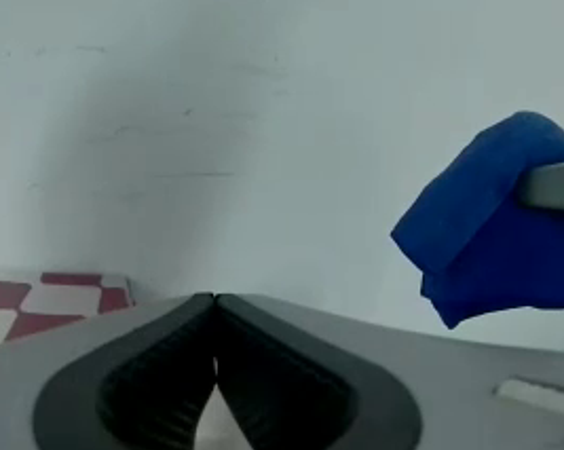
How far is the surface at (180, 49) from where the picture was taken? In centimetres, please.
~33.6 cm
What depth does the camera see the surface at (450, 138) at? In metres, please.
~0.516 m
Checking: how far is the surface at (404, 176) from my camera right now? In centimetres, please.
~50.4 cm
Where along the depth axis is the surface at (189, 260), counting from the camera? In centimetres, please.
~43.2 cm
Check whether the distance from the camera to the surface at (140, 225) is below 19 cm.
no
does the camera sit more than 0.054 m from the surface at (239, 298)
yes
